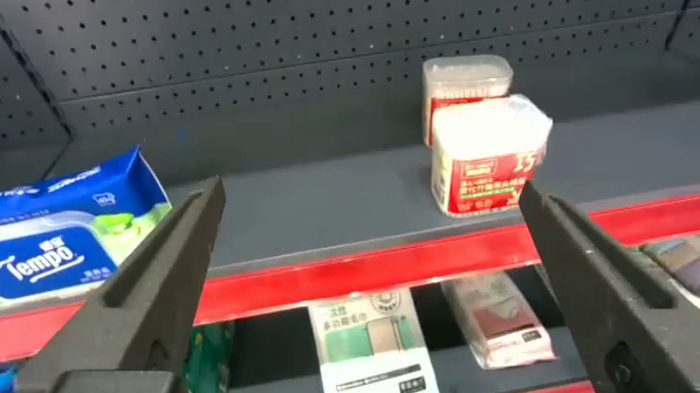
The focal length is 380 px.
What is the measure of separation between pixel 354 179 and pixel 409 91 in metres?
0.201

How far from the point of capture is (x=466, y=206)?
339mm

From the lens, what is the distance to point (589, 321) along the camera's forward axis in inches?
3.72

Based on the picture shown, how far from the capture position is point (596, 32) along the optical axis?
0.558 metres

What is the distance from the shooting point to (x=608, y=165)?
367 mm

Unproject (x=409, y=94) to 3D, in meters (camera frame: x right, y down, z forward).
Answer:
(0.082, -0.141, 0.537)

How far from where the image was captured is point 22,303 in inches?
11.93

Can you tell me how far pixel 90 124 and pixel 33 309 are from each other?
0.297 meters

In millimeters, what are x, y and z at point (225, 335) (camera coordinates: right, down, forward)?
(-213, 238, 654)

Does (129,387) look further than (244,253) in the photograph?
No

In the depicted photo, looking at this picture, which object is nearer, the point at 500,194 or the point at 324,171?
the point at 500,194

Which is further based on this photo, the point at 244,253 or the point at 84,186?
the point at 244,253

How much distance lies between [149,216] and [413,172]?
9.87 inches

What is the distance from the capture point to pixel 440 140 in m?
0.318

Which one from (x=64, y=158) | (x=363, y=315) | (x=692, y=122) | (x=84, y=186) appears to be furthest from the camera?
(x=363, y=315)

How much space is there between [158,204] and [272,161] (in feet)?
0.527

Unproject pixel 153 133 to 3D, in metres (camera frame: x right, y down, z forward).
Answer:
(-0.261, -0.083, 0.515)

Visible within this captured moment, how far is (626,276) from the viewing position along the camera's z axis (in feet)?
0.293

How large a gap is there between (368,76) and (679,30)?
1.519 ft

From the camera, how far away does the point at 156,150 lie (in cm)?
48.4

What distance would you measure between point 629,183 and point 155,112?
1.806ft

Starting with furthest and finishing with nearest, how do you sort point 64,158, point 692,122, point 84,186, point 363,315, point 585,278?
1. point 363,315
2. point 64,158
3. point 692,122
4. point 84,186
5. point 585,278

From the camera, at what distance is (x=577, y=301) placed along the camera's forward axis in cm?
9.9
